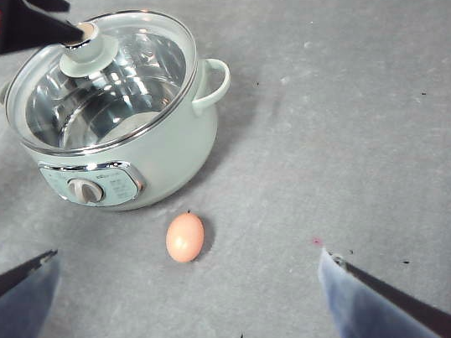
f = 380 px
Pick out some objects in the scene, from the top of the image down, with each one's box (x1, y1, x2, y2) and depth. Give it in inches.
1. clear glass lid: [6, 11, 197, 154]; 19.4 in
2. orange egg: [166, 212, 204, 263]; 16.3 in

